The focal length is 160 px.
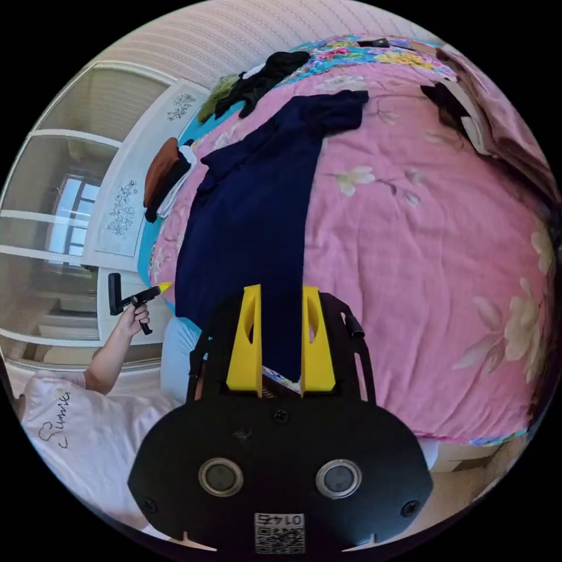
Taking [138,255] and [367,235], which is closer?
[367,235]

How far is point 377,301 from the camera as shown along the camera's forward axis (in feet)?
0.52

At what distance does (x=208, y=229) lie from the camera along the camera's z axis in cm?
34.1

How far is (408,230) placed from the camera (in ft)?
0.46

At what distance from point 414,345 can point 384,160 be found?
0.768ft

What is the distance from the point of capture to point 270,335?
0.23 metres

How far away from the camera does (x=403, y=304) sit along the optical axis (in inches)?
5.53

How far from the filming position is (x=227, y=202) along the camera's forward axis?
12.36 inches

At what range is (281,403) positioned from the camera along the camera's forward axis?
0.157 feet

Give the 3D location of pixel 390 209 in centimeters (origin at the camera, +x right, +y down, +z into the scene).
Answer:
(12.2, -8.9, 15.0)

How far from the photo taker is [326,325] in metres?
0.09

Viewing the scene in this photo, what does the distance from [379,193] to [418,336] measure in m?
0.17

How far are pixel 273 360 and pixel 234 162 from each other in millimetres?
432

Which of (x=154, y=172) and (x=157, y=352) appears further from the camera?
(x=157, y=352)

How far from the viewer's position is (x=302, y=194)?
219 millimetres

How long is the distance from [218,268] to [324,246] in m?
0.21

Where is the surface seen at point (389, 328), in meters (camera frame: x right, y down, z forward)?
(0.112, 0.041, 0.147)

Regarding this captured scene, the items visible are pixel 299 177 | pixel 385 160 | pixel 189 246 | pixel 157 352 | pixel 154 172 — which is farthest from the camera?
pixel 157 352

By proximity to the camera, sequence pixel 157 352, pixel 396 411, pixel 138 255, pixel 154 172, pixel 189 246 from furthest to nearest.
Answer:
1. pixel 157 352
2. pixel 138 255
3. pixel 154 172
4. pixel 189 246
5. pixel 396 411

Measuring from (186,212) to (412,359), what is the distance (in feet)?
2.11

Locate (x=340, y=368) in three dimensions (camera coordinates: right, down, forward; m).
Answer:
(0.025, 0.035, 0.064)

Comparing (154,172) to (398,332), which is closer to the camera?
(398,332)

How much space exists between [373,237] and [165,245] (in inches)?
27.02
